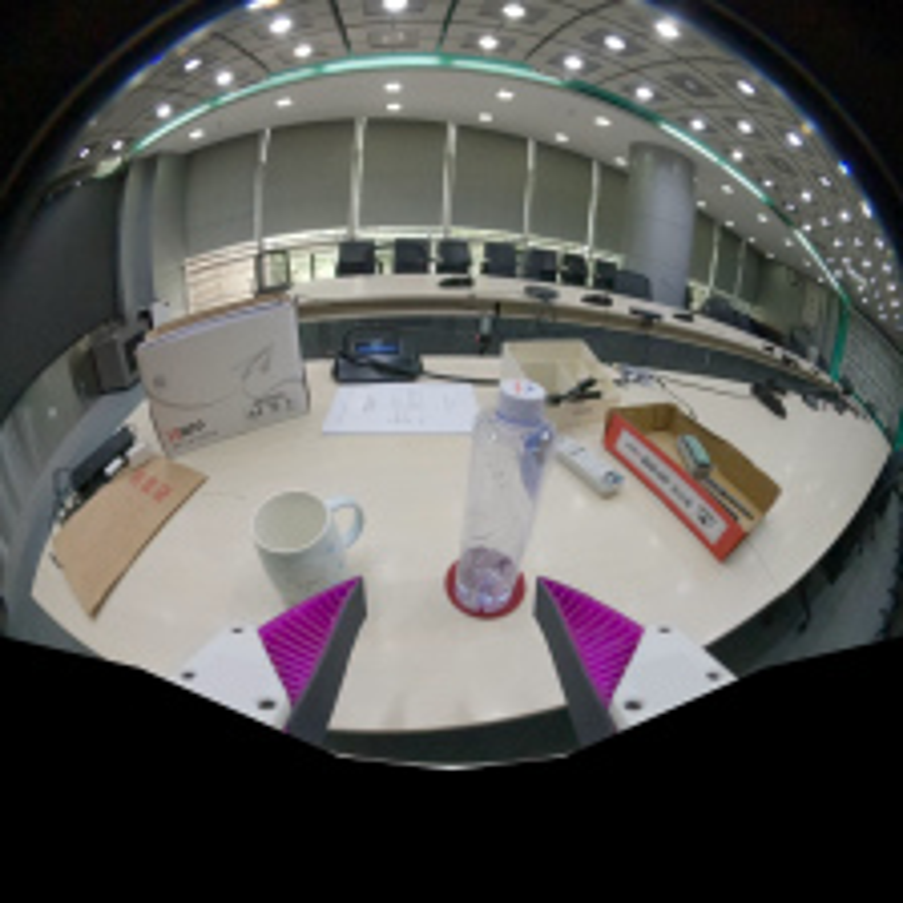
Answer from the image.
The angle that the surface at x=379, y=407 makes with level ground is 1°.
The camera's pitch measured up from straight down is 55°.
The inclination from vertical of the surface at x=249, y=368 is 1°.
